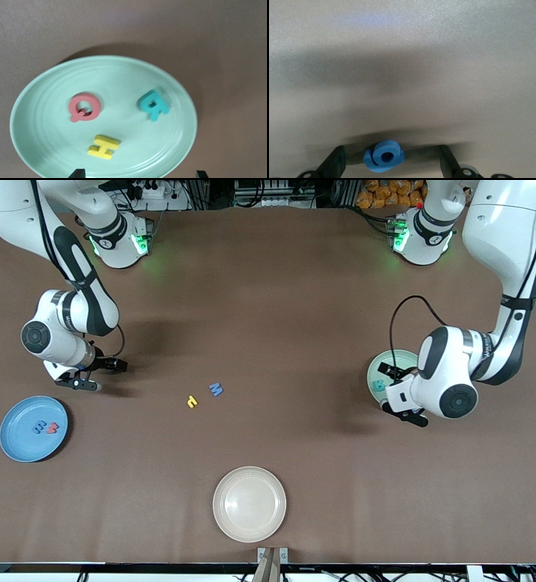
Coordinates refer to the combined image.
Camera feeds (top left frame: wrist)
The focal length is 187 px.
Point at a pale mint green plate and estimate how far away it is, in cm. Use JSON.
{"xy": [41, 155], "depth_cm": 22.2}
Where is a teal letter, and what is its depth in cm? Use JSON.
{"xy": [154, 103], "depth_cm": 21.4}
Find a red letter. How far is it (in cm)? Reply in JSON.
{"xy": [84, 106], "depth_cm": 20.4}
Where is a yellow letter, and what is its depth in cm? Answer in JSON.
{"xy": [103, 147], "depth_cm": 23.6}
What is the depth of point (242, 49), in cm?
20.1
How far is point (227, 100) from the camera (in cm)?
23.7
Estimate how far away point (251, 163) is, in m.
0.325
